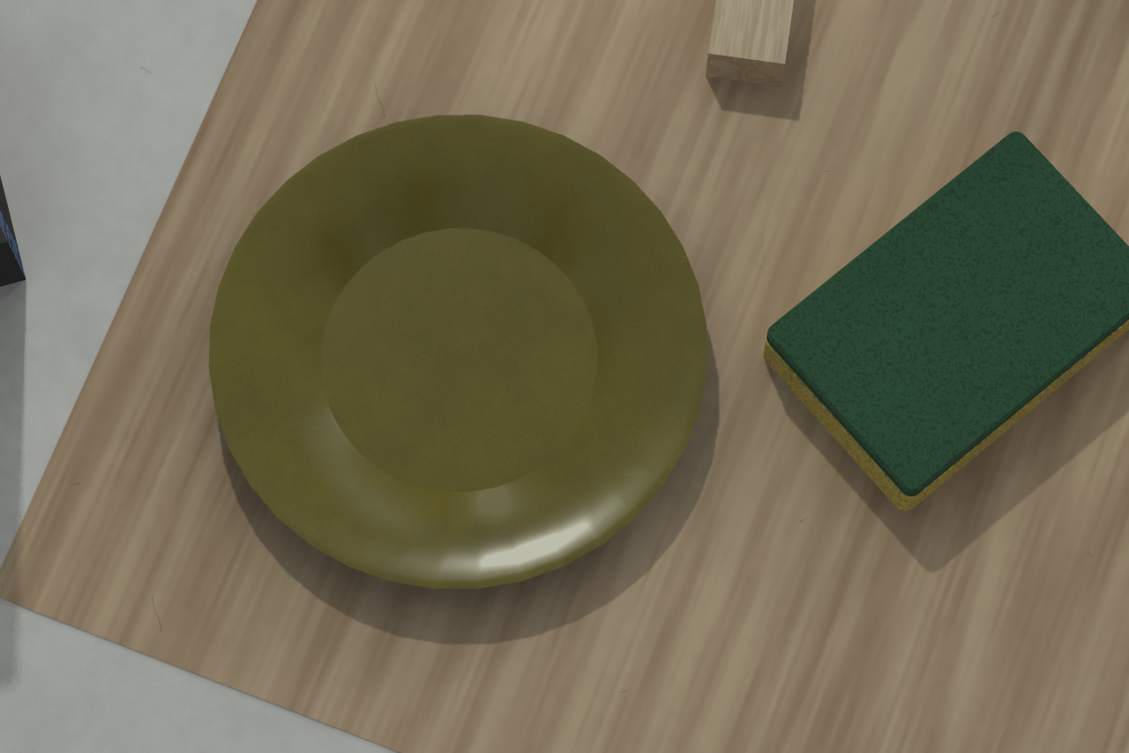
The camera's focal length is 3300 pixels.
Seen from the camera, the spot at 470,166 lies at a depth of 1.063 m.
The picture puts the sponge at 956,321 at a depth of 1.034 m.
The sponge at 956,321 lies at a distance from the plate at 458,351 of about 0.158 m.
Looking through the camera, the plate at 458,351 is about 1.053 m away.
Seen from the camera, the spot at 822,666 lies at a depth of 1.027 m.
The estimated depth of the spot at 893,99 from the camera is 1.083 m.
